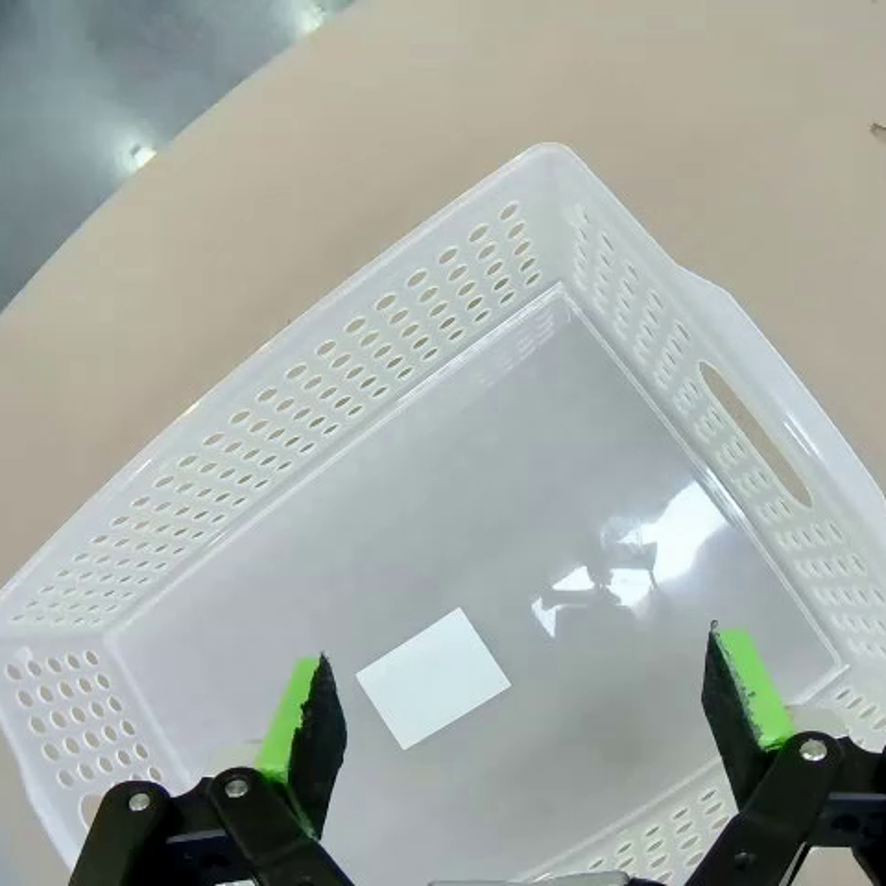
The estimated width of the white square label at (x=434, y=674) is 3.5 cm.
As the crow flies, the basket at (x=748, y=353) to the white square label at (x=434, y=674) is 16.0 cm.
